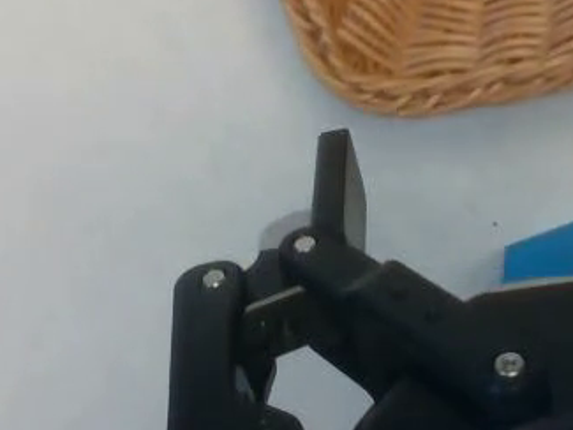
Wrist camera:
camera depth of point [496, 226] - 429 millimetres
point [506, 60] camera range - 345 millimetres
point [175, 44] camera depth - 436 millimetres
point [272, 11] depth from viewpoint - 419 millimetres
point [92, 43] distance to camera - 445 millimetres
point [282, 395] range from camera - 493 millimetres
point [138, 378] z distance from camera - 510 millimetres
